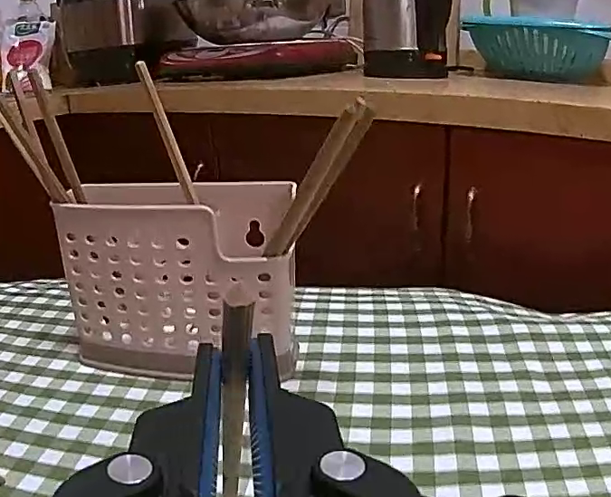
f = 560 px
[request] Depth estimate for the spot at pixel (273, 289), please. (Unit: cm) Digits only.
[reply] 40.0
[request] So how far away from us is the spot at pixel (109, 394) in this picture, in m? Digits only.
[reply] 0.406
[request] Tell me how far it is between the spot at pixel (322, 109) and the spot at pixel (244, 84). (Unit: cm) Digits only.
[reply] 16.2
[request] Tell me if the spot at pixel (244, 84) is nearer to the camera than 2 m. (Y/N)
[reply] Y
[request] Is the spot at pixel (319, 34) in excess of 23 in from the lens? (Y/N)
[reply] Y
